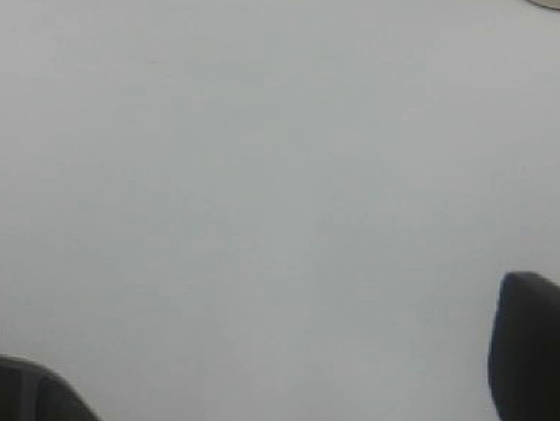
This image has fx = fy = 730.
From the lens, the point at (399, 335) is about 0.36 m away.
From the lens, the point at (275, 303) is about 0.37 m away.
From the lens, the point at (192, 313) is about 0.36 m away.
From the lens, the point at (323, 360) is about 0.35 m away.
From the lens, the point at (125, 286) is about 0.37 m away.
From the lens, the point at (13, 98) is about 0.42 m away.
